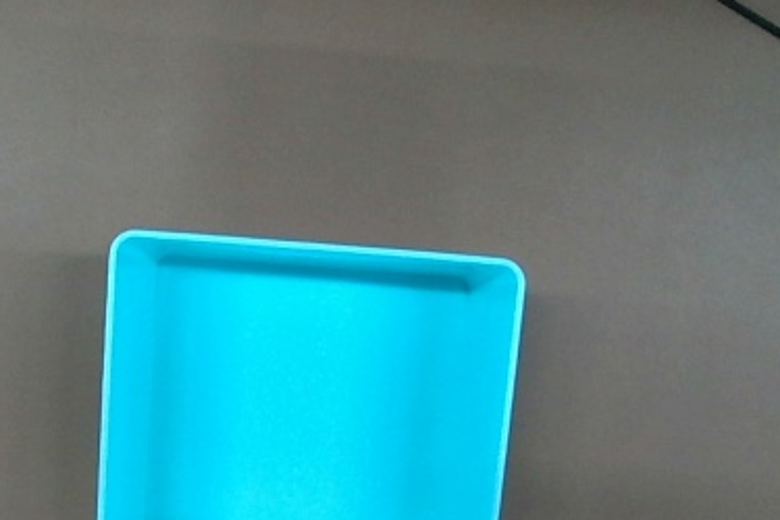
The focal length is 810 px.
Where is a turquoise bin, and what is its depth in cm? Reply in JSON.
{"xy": [306, 396], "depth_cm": 57.8}
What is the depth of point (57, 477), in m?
0.591
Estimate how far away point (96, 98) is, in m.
0.558
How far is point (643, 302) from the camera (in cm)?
56.5
